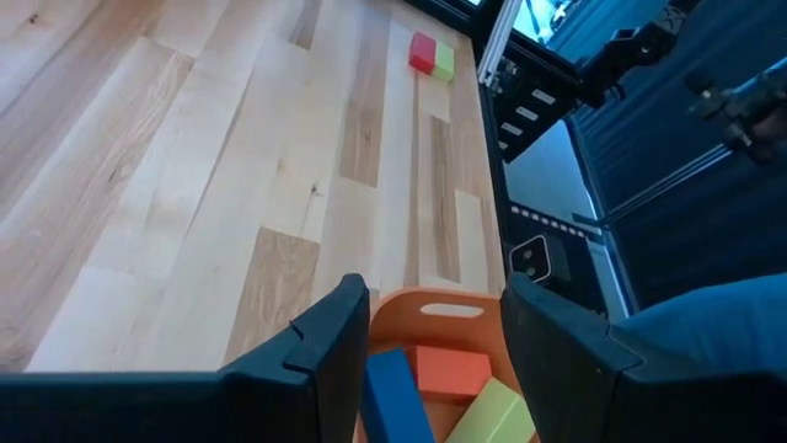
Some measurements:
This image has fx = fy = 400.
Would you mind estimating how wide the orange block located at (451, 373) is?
3.2 cm.
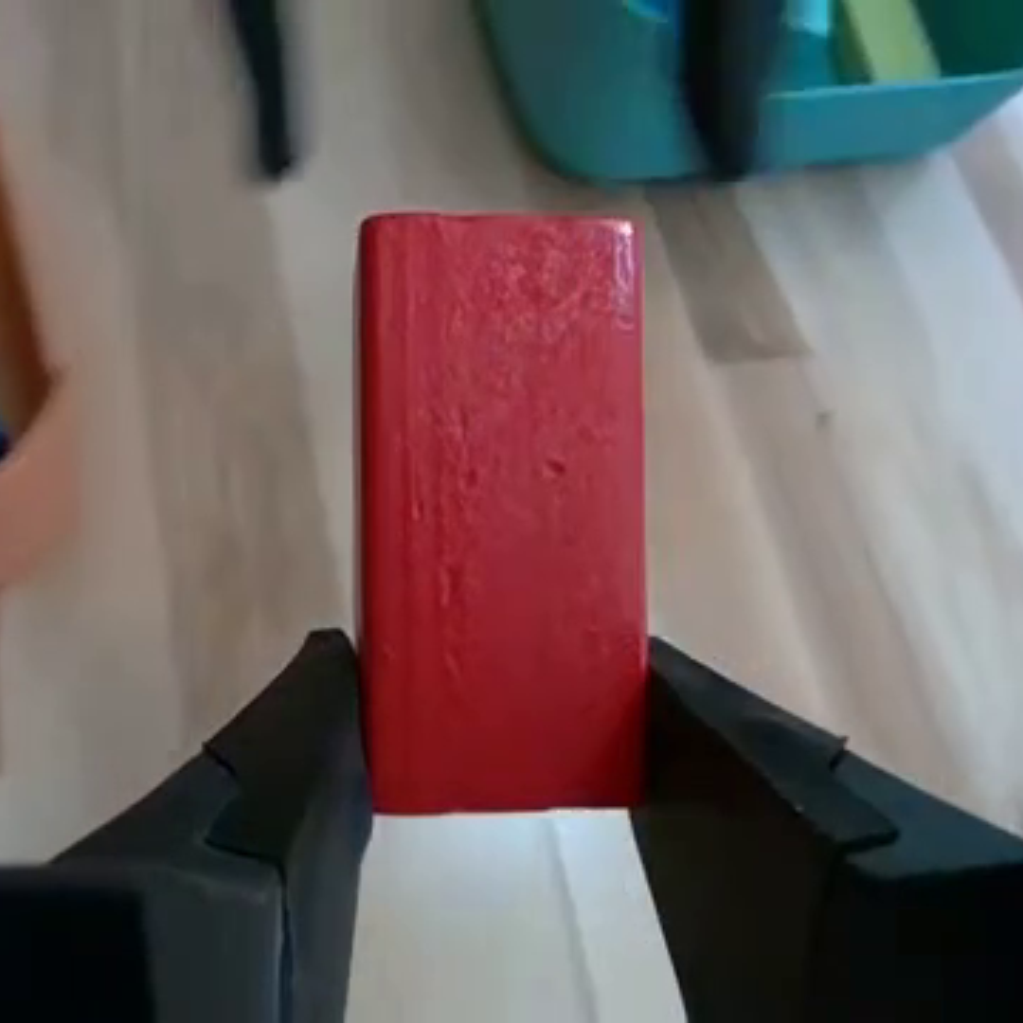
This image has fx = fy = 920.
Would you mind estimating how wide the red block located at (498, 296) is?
2.8 cm.
